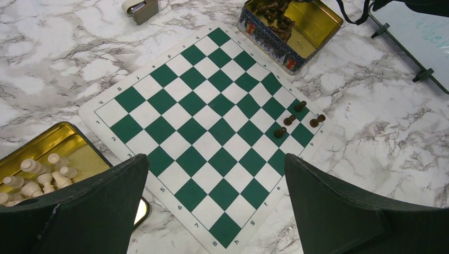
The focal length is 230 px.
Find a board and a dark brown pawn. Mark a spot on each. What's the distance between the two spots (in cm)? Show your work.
Board: pixel (195, 111), depth ≈ 40.3 cm
Dark brown pawn: pixel (320, 119), depth ≈ 42.3 cm
Offset across the image ≈ 22.9 cm
Depth offset = 42.3 - 40.3 = 2.0 cm
Distance = √(offset across the image² + depth offset²) = √(22.9² + 2.0²) = 23.0 cm
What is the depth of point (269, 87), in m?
0.455
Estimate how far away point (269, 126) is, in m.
0.426
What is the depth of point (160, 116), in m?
0.386
